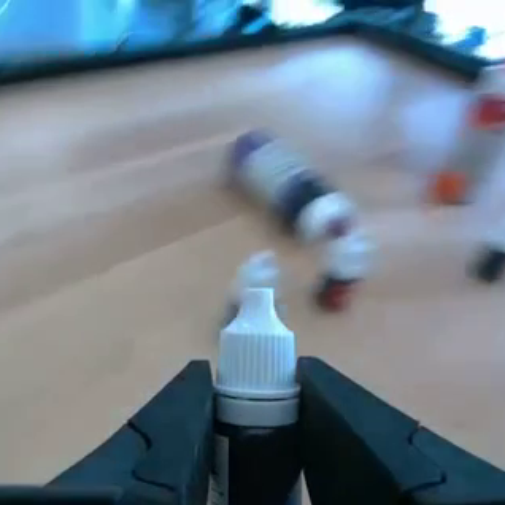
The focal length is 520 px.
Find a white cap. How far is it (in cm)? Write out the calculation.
Pixel: (258, 340)
Edge pixels: (256, 289), (256, 399)
Size in the image = 399 − 289 = 110 px
True size ≈ 2.1 cm
Distance from the camera = focal length × true size / size in the image = 520 × 2.1 / 110 = 9.9 cm
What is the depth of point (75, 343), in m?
0.239
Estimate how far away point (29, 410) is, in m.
0.210
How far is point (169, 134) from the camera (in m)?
0.417
